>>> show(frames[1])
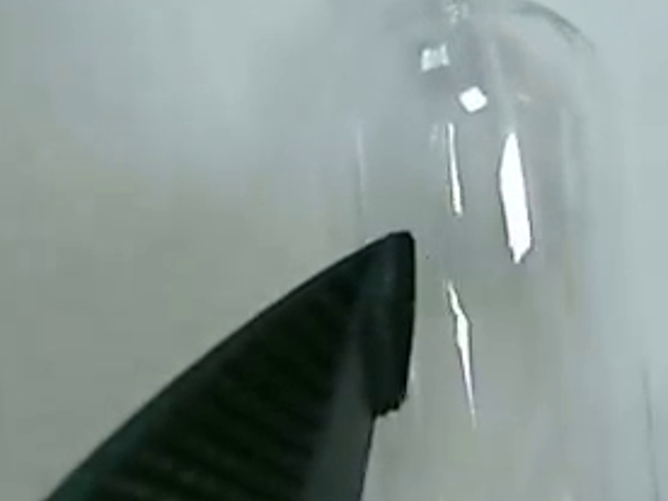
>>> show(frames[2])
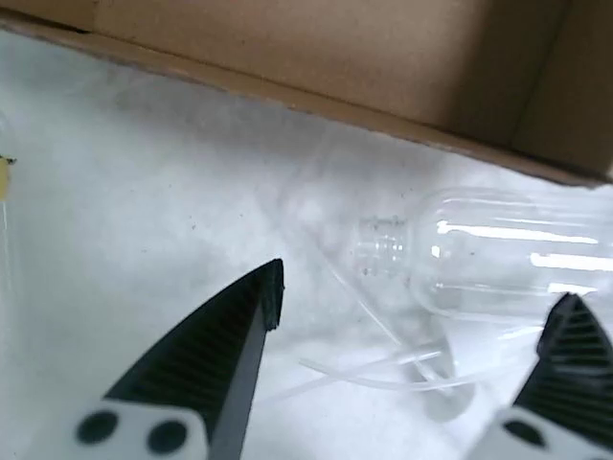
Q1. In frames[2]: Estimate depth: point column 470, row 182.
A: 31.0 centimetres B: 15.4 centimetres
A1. B

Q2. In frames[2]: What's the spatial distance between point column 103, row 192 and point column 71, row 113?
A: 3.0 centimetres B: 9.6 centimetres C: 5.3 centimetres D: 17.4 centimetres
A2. A

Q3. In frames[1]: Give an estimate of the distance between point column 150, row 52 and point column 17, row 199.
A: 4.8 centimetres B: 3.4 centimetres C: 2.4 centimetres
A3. B

